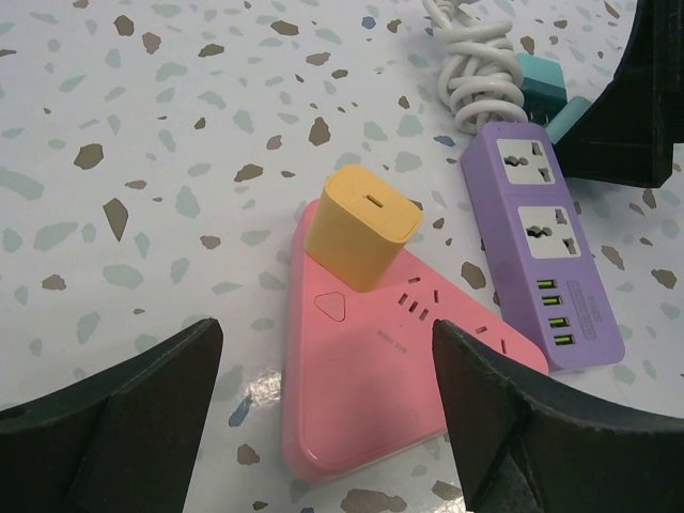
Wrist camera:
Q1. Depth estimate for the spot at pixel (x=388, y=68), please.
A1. Roughly 32.1 centimeters

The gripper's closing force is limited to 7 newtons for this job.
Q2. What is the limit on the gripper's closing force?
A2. 7 newtons

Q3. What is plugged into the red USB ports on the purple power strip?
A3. The USB ports are green, and they're empty

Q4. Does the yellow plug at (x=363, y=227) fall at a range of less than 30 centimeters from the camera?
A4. Yep

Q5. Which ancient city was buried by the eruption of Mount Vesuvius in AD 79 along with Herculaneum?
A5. Pompeii

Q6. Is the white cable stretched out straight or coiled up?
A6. Coiled up

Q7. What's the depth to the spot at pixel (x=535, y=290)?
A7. Roughly 22.5 centimeters

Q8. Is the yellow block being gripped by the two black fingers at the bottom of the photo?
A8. No, they aren't gripping it

